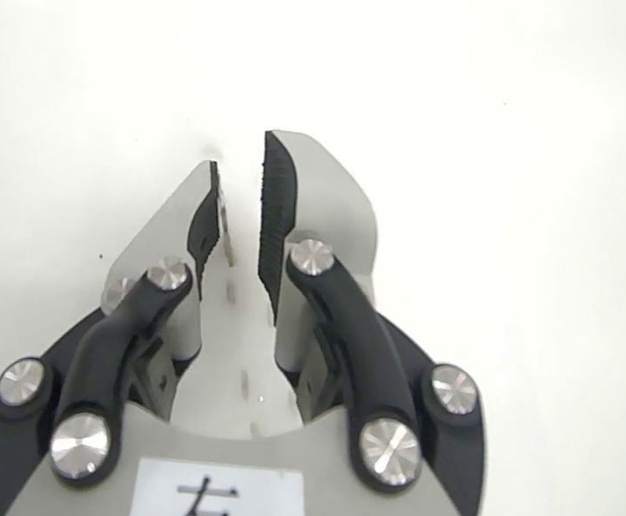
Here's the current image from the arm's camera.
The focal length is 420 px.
Okay, pixel (469, 32) versus pixel (291, 73): which one's closer to the camera? -> pixel (291, 73)
Okay, pixel (620, 273) versus pixel (108, 39): which one's closer to the camera? -> pixel (108, 39)
Okay, pixel (246, 134) versus pixel (201, 210): which one's closer to the camera? -> pixel (201, 210)
Pixel (581, 450) — depth? [millimetres] A rough figure will do. Number only. -> 213
Estimate how far pixel (108, 39) lies from pixel (469, 32) in the physical scene. [millimetres] A rough figure will do. Number only. -> 180
In the actual world, pixel (201, 210) is how far from pixel (620, 273)? [millimetres] A rough figure will do. Number only. -> 222
Based on this photo, what's the distance between pixel (291, 73) and pixel (581, 450)? [millimetres] A rough figure will do. Number only. -> 199
